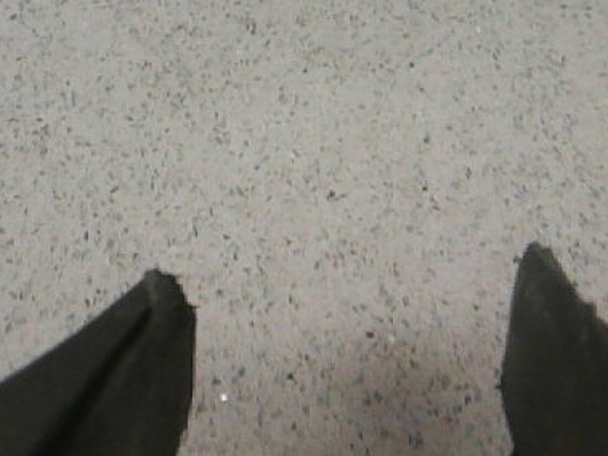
**Question:** Kindly provide the distance between pixel 209,373 and pixel 374,206. Answer in centimetres. Leave out the unit.
**Answer:** 7.8

**Question:** I'd like to know which is nearer the camera: pixel 374,206 or pixel 571,320.
**Answer:** pixel 571,320

**Question:** Pick the farther one: pixel 600,410 or pixel 275,60.
**Answer:** pixel 275,60

**Question:** Estimate the real-world distance between pixel 251,419 and pixel 600,410. Answer in centimetres. Leave out the unit.
**Answer:** 17.5

**Question:** Say how far pixel 571,320 is from pixel 5,119. Answer in centimetres. Leave out the unit.
**Answer:** 25.7

**Question:** Camera distance of pixel 5,119? Answer in centimetres. Leave out the unit.
**Answer:** 30.6

**Question:** Range to pixel 209,373? Answer in centimetres. Leave out the unit.
**Answer:** 26.1

**Question:** How far is pixel 251,419 from me, looking through this camera? Answer in centimetres. Leave out the unit.
**Answer:** 25.4

